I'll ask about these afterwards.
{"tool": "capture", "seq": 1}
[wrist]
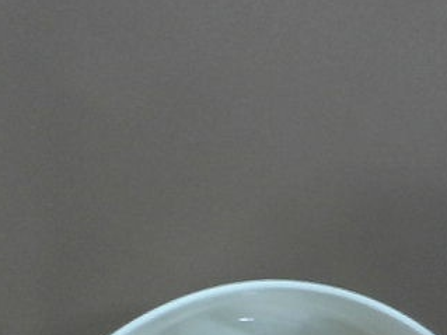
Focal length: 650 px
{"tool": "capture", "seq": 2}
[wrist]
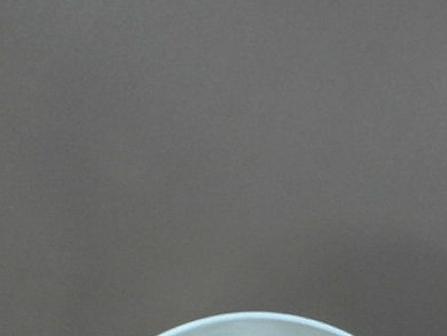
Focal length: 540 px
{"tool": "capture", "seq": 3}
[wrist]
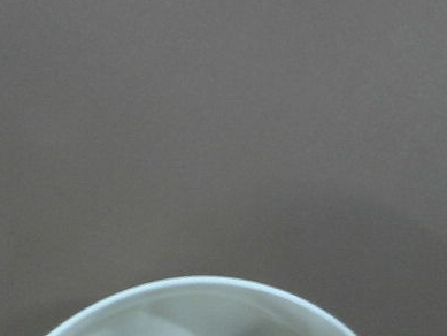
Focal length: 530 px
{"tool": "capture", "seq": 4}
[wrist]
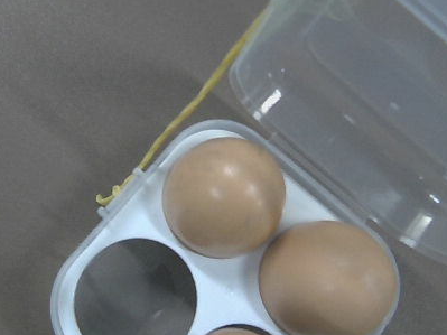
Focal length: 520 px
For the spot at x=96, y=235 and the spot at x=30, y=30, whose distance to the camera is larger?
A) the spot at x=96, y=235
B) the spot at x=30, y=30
B
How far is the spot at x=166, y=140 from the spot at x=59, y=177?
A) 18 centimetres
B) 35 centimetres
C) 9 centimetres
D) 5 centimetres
D
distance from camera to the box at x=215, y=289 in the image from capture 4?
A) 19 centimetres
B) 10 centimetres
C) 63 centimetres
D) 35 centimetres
A
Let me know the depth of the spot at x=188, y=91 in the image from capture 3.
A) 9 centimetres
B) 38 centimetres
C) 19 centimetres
C
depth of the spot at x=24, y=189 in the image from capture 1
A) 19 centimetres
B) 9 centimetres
A
